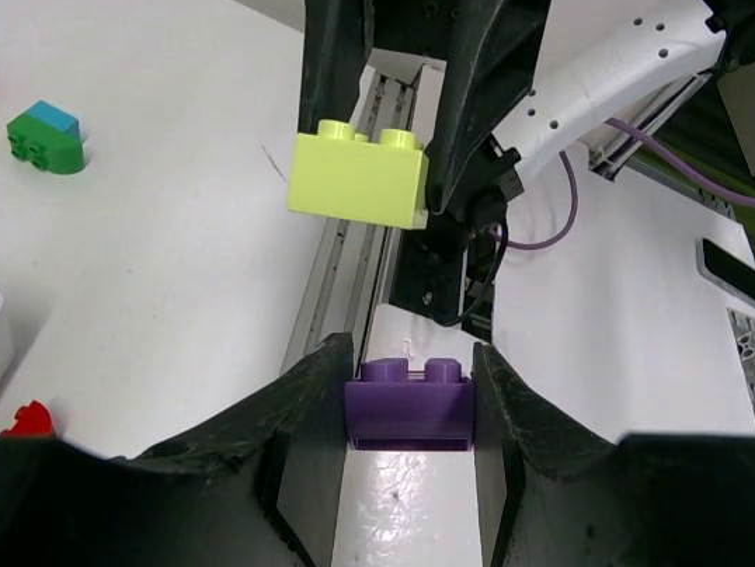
15 mm of clearance, enough for the small green brick @ x=38, y=145? Write 1 for yes and 0 for no.
0
